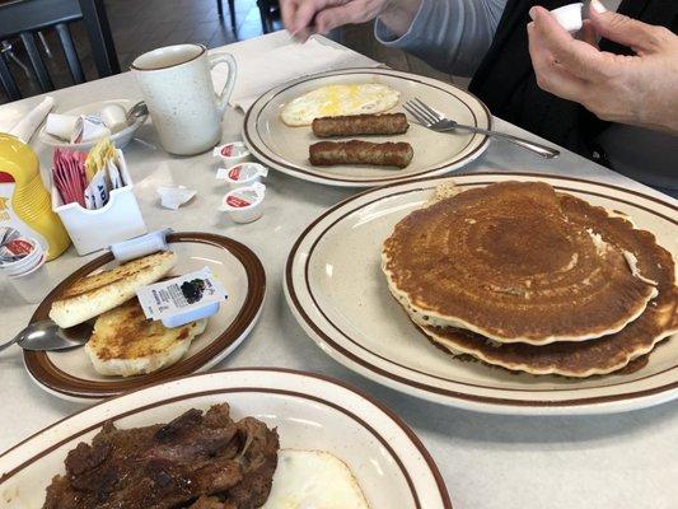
Q1. check: width of the ceramic coffee mug near column 185, row 96 < 2.5 inches? Yes or no?
A1. No

Q2. For this photo, is the silver fork near column 452, row 125 or the pancake near column 511, row 269 closer to the camera? Use a full sentence.
A2. Of the silver fork near column 452, row 125 and the pancake near column 511, row 269, nearest the camera position is the pancake.

Q3. Length of the white plate near column 421, row 140 (inches)? Use a full sentence.
A3. Measured end to end, the white plate near column 421, row 140 is approximately 10 inches.

Q4. Compute the real length of the pancake near column 511, row 269. Answer in inches. Use a full sentence.
A4. In real life, the pancake near column 511, row 269 is about 8 inches long.

Q5. How long do you think the fried egg near column 340, row 102 is (inches)? Use a full sentence.
A5. The estimate for the length of the fried egg near column 340, row 102 is 5 inches.

Q6. distance camera the white plate near column 421, row 140
Answer in inches. Use a full sentence.
A6. The white plate near column 421, row 140 lies at roughly 32 inches from the camera.

